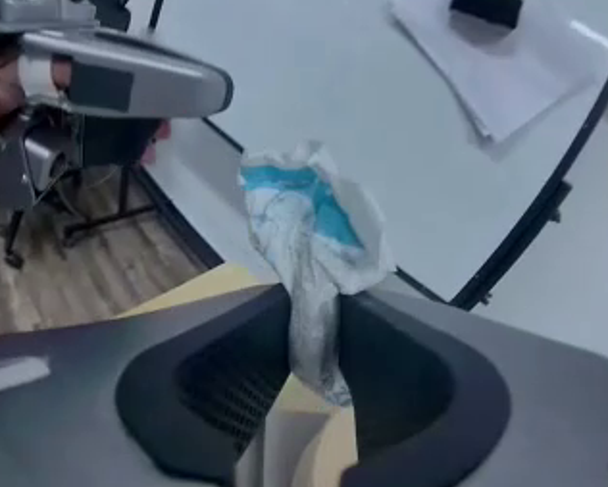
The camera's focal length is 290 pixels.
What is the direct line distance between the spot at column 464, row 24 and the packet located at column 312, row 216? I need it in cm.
48.8 centimeters

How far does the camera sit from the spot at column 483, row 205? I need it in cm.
45.9 centimeters

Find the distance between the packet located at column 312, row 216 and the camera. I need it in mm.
106 millimeters

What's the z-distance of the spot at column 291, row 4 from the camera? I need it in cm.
49.1 centimeters

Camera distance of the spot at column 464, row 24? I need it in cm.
34.1 centimeters

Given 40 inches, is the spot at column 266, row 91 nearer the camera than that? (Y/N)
Y

